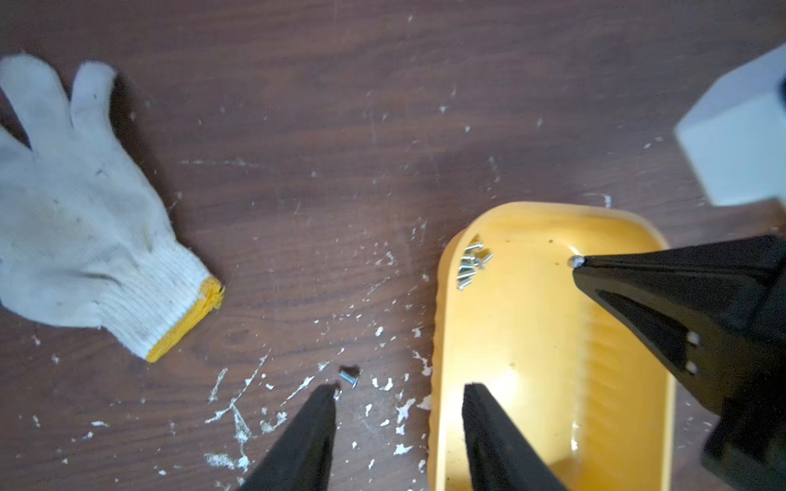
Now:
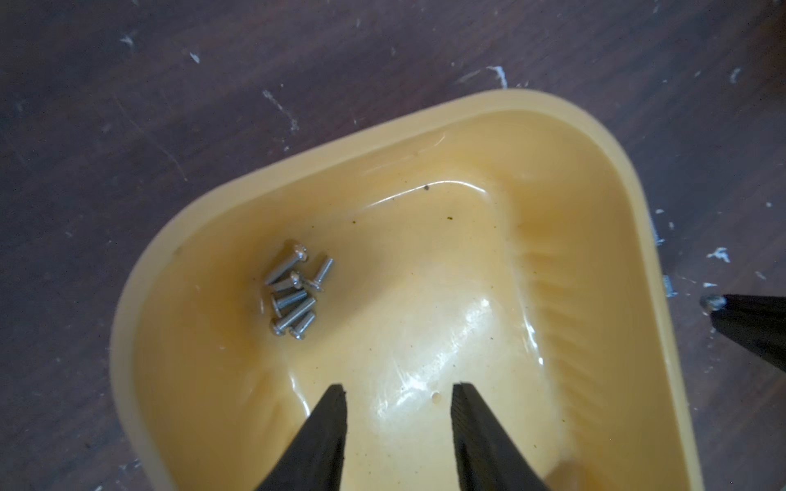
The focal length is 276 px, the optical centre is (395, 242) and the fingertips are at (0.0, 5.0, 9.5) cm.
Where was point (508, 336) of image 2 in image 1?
[565, 351]
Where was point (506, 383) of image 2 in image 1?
[553, 380]
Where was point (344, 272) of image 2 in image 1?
[494, 265]
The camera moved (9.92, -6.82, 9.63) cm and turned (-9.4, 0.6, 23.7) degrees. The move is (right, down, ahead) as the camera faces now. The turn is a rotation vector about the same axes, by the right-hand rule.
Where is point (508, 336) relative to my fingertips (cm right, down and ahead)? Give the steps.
In image 1: (565, 351)
Lens distortion: small
With the camera's turn undone = (565, 351) rotated by (9.4, -0.6, -23.7) degrees = (576, 229)
Parallax in y = 229 − 336 = -107 px
Pixels from centre = 229 − 242 = -13 px
Depth = (focal length × move down − pixels from centre × move ahead) ÷ parallax = (276 × (-6.82) − (-13) × 9.63) ÷ (-107) = (-1882.32 − (-125.19)) ÷ (-107) = -1757.13 ÷ (-107) = 16.4 cm
Right of the camera ≈ 6.7 cm
Down from the camera ≈ 5.2 cm
From the fingertips = (right, down, depth) − fingertips = (6.7, 5.2, 16.4) − (0.0, 5.0, 9.5) = (6.7, 0.2, 6.9) cm
Would closing now pinch that exact spot? no
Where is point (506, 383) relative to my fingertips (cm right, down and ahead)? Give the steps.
In image 1: (553, 380)
Lens distortion: small
With the camera's turn undone = (553, 380) rotated by (9.4, -0.6, -23.7) degrees = (573, 259)
Parallax in y = 259 − 383 = -124 px
Pixels from centre = 259 − 242 = 17 px
Depth = (focal length × move down − pixels from centre × move ahead) ÷ parallax = (276 × (-6.82) − 17 × 9.63) ÷ (-124) = (-1882.32 − 163.71) ÷ (-124) = -2046.03 ÷ (-124) = 16.5 cm
Right of the camera ≈ 6.6 cm
Down from the camera ≈ 7.9 cm
From the fingertips = (right, down, depth) − fingertips = (6.6, 7.9, 16.5) − (0.0, 5.0, 9.5) = (6.6, 2.9, 7.0) cm
Would closing now pinch that exact spot? no
